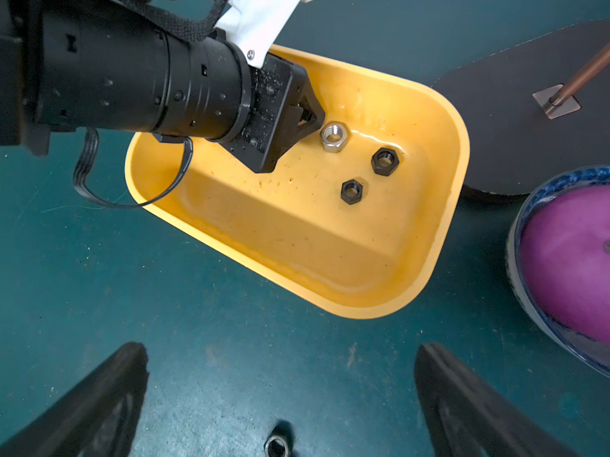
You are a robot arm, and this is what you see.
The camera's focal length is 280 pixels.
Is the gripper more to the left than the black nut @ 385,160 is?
yep
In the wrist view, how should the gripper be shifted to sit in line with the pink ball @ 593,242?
The offset is 6.6 inches to the right and 0.1 inches up.
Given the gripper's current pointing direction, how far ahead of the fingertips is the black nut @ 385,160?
Looks like 7.2 inches.
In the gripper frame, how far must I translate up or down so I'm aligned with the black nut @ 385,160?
Offset is 0.2 inches up.
